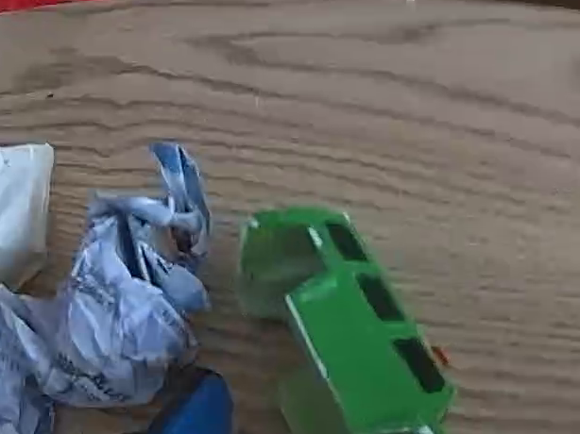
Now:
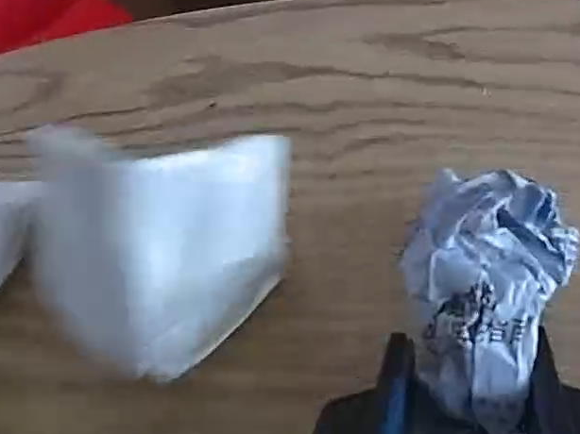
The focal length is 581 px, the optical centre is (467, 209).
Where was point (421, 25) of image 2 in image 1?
[241, 28]
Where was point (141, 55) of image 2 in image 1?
[26, 40]
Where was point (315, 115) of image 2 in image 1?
[122, 111]
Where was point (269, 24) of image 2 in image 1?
[126, 19]
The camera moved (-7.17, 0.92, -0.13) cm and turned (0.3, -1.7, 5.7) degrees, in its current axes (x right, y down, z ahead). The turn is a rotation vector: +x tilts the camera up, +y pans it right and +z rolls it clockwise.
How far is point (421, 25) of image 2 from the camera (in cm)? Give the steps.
Match in image 1: (241, 28)
Lens distortion: too large to triangulate
Depth ≈ 21.2 cm
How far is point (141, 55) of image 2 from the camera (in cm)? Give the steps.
Match in image 1: (26, 40)
Lens distortion: too large to triangulate
Depth ≈ 22.5 cm
